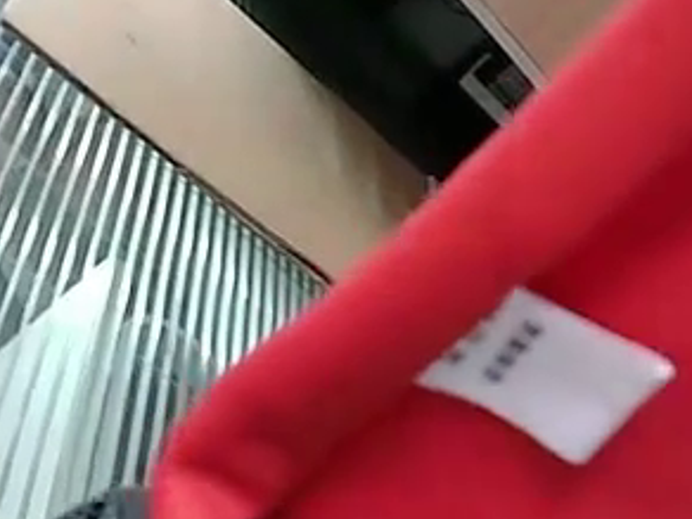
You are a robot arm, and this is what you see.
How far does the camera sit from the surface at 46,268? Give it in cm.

117.6 centimetres

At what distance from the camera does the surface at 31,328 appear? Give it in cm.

110.1 centimetres

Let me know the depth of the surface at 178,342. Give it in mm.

1293 millimetres

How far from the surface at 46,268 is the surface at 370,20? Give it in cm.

123.9 centimetres

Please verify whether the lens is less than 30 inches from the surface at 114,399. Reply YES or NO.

NO

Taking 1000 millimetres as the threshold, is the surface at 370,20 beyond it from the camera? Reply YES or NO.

YES

